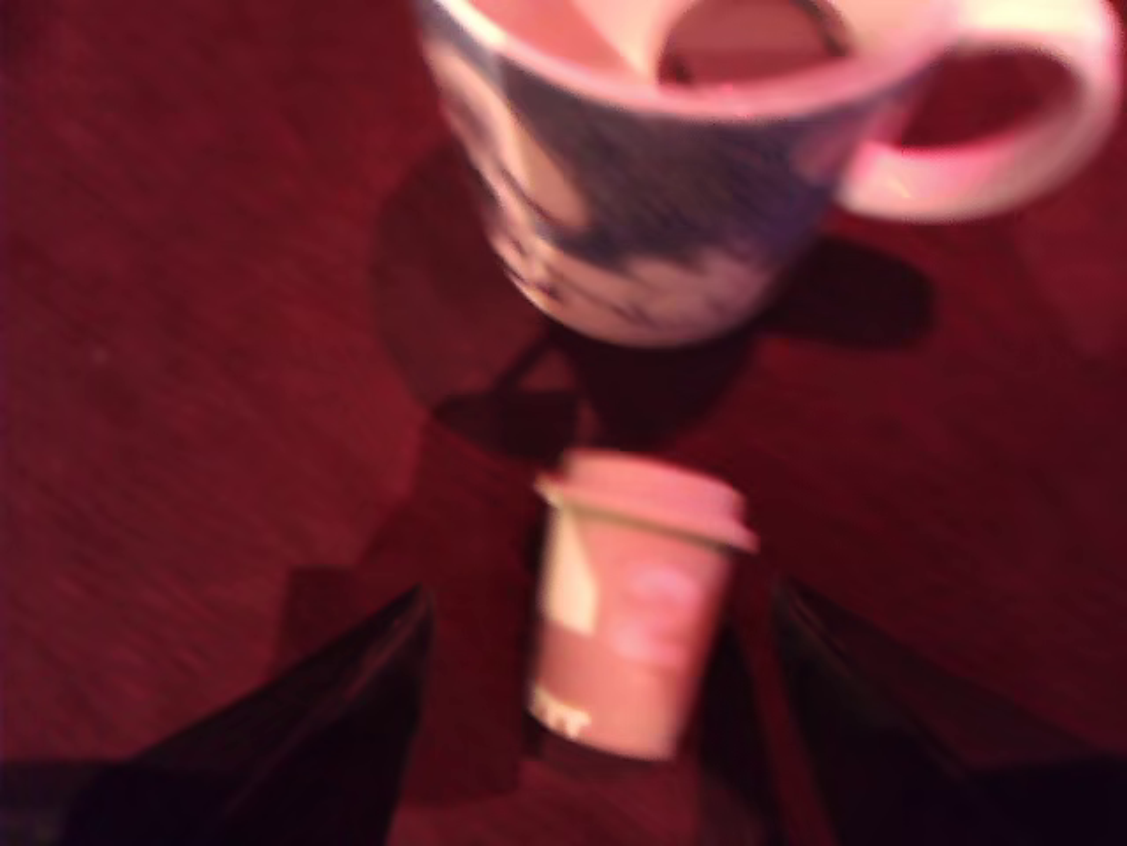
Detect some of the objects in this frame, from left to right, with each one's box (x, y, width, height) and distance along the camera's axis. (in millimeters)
- blue and white mug: [414, 0, 708, 347], 114 mm
- miniature paper coffee cup: [528, 451, 227, 309], 125 mm

